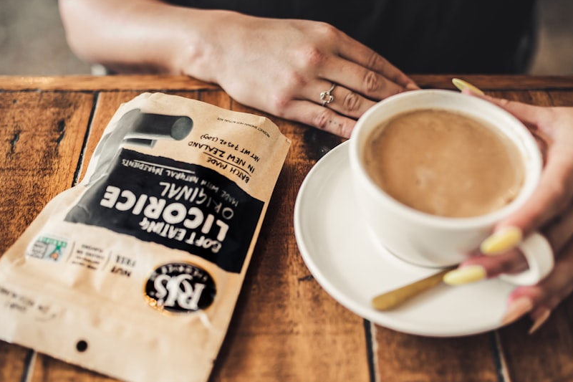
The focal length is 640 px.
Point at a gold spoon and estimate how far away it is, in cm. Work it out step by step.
Pixel: (407, 292)
Opposite edges: (373, 307), (455, 267)
Apparent size = √((455 - 373)² + (307 - 267)²) = 91 px
True size ≈ 5.1 cm
Distance = focal length × true size / apparent size = 640 × 5.1 / 91 = 35.9 cm
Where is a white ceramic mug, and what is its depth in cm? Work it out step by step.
Pixel: (440, 230)
Opposite edges: (359, 120), (545, 274)
Apparent size = √((545 - 359)² + (274 - 120)²) = 241 px
True size ≈ 13.4 cm
Distance = focal length × true size / apparent size = 640 × 13.4 / 241 = 35.6 cm
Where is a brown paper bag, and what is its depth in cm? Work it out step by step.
Pixel: (142, 248)
Opposite edges: (48, 354), (257, 116)
Apparent size = √((257 - 48)² + (354 - 116)²) = 317 px
True size ≈ 18.9 cm
Distance = focal length × true size / apparent size = 640 × 18.9 / 317 = 38.2 cm
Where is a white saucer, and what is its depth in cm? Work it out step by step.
Pixel: (376, 266)
Opposite edges: (296, 199), (477, 332)
Apparent size = √((477 - 296)² + (332 - 199)²) = 225 px
True size ≈ 13.2 cm
Distance = focal length × true size / apparent size = 640 × 13.2 / 225 = 37.5 cm
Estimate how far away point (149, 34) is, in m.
0.522
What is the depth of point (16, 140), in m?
0.461
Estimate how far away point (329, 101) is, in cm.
47.1
